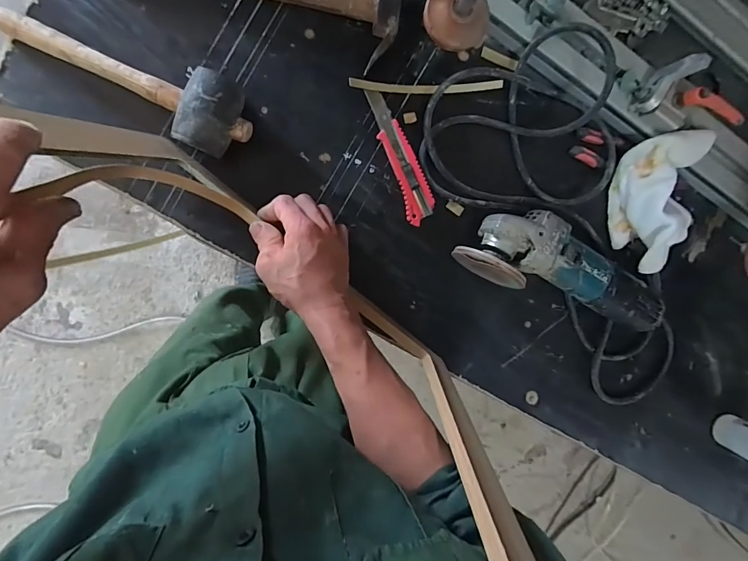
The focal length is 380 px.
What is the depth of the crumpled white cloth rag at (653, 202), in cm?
50.9
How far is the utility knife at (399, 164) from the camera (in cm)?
47.8
